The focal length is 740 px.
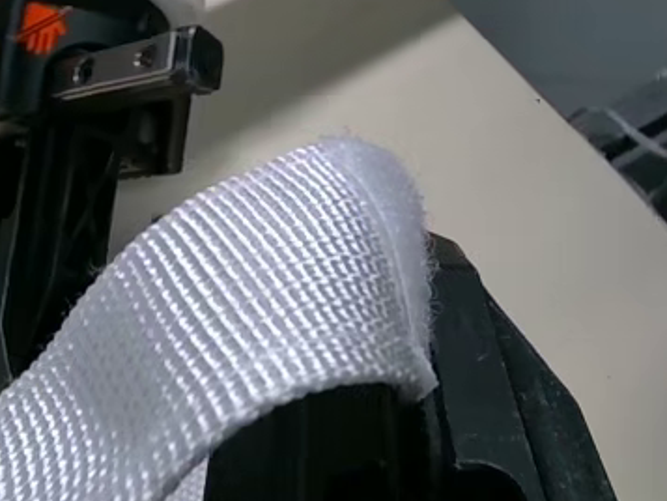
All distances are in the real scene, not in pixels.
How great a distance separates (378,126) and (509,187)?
0.05 metres

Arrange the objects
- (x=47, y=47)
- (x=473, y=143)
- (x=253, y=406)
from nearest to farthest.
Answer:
(x=253, y=406) < (x=47, y=47) < (x=473, y=143)

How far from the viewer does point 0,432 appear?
0.209 feet

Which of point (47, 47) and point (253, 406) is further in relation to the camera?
point (47, 47)

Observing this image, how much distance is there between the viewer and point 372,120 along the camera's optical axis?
23.2 centimetres

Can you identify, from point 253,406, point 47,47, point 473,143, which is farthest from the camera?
point 473,143

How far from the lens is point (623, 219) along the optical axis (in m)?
0.20

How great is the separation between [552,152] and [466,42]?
0.05 metres

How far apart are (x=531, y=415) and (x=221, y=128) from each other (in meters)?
0.19

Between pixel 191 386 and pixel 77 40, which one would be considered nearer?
pixel 191 386

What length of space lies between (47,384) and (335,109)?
0.18m

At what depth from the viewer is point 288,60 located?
9.98 inches

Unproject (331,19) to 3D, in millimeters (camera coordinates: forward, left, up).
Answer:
(261, 1, 84)

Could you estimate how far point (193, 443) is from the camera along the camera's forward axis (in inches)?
2.20

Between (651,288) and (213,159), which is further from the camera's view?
(213,159)

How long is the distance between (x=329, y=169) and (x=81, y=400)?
0.099 ft

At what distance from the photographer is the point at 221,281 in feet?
0.20

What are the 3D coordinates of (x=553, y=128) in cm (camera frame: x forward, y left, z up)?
(21.7, -6.5, 3.6)

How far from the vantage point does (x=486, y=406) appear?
65 millimetres

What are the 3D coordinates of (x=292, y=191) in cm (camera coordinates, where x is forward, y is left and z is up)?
(6.7, 0.4, 0.5)

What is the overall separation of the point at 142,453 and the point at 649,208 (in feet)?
0.57

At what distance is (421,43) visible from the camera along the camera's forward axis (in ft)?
0.81

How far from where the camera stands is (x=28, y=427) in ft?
0.21
